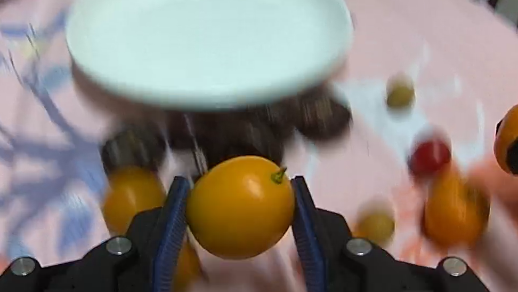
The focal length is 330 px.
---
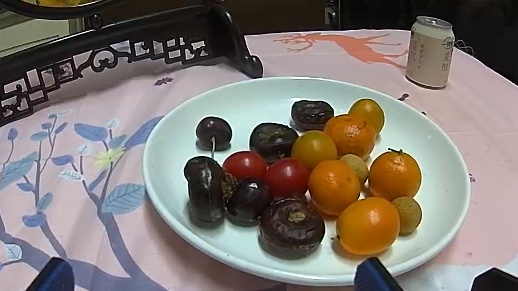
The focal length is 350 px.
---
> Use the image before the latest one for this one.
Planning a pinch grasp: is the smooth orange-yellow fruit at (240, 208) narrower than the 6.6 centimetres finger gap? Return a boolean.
true
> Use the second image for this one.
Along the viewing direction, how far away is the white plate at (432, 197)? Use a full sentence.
From where the picture was taken, the white plate at (432, 197) is about 22.9 centimetres away.
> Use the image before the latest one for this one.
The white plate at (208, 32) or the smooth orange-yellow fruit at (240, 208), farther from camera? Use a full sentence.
Between the white plate at (208, 32) and the smooth orange-yellow fruit at (240, 208), the one lying at greater depth is the white plate.
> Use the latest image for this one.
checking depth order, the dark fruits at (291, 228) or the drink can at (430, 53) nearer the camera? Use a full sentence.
Between the drink can at (430, 53) and the dark fruits at (291, 228), the nearer to the camera turns out to be the dark fruits.
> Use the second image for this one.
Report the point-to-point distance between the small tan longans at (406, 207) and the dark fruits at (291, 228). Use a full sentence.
Going straight from the small tan longans at (406, 207) to the dark fruits at (291, 228) covers 8.0 centimetres.
